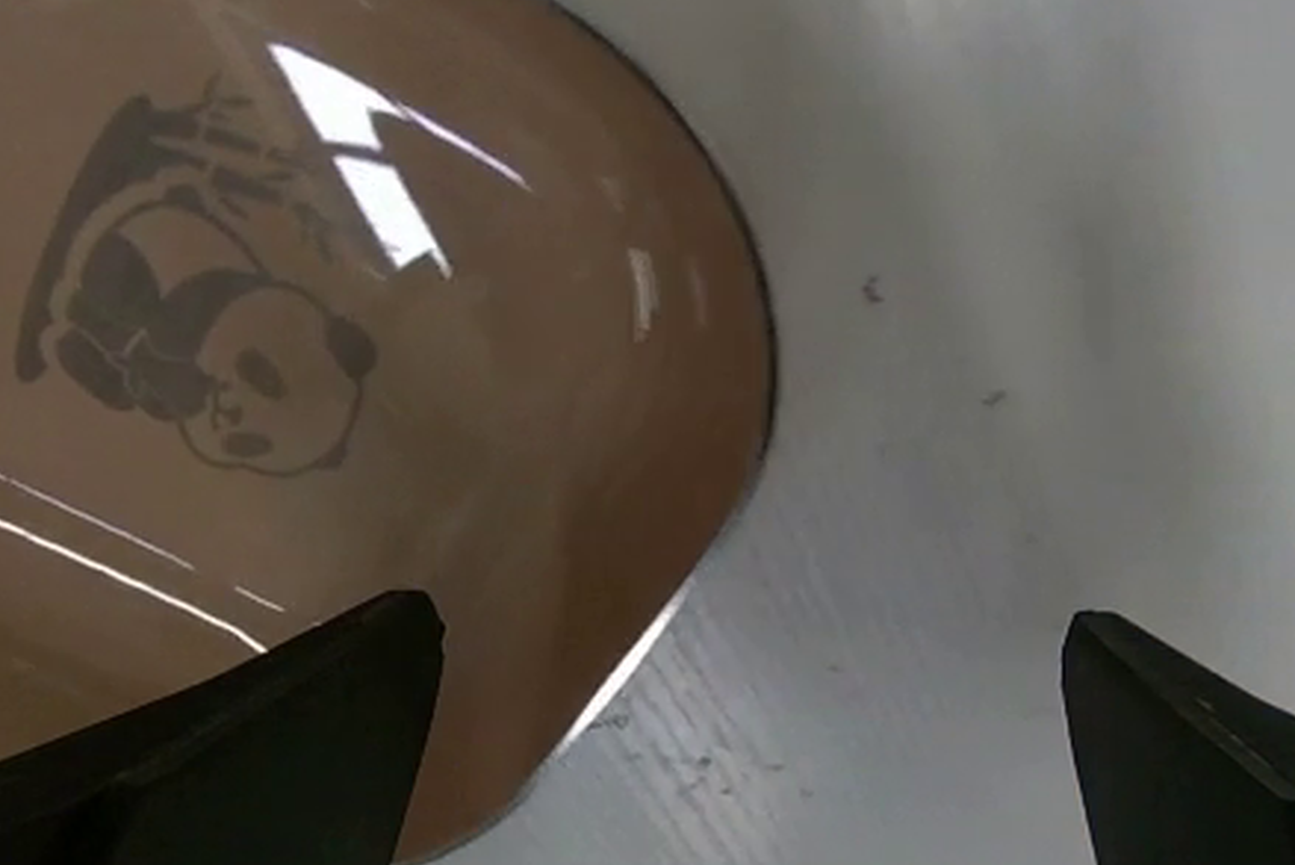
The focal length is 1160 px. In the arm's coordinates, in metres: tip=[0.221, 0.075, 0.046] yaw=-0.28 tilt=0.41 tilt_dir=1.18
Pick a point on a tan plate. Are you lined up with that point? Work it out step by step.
Tan plate: at (231, 219)
Spot straight below the gripper: (742, 496)
Error right in the picture ≈ -0.073 m
Error up in the picture ≈ 0.043 m
Picture right, in the arm's axes = (cos(yaw), sin(yaw)) = (cos(-0.28), sin(-0.28)) = (0.961, -0.276)
Picture up, in the arm's axes = (-sin(yaw), cos(yaw)) = (0.276, 0.961)
Move = error right × picture right + error up × picture up = -0.073 × (0.961, -0.276) + 0.043 × (0.276, 0.961) = (-0.058, 0.061) m
New position = tip + move = (0.221, 0.075) + (-0.058, 0.061) = (0.163, 0.136) m
Length of the move = √((-0.058)² + 0.061²) = 0.084 m
Lined up (within 0.02 m)? 0.084 ≥ 0.02, so no
